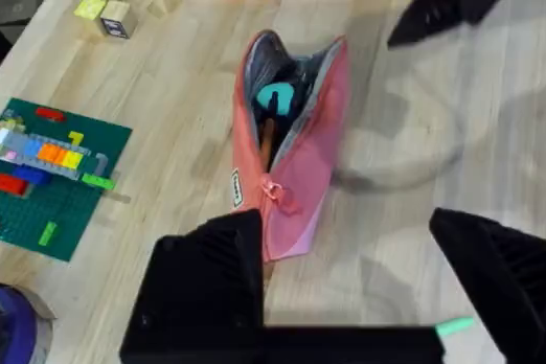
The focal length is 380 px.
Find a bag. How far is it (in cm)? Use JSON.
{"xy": [282, 191], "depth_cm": 31.1}
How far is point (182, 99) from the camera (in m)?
0.454
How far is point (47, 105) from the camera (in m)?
0.459
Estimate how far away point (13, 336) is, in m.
0.316
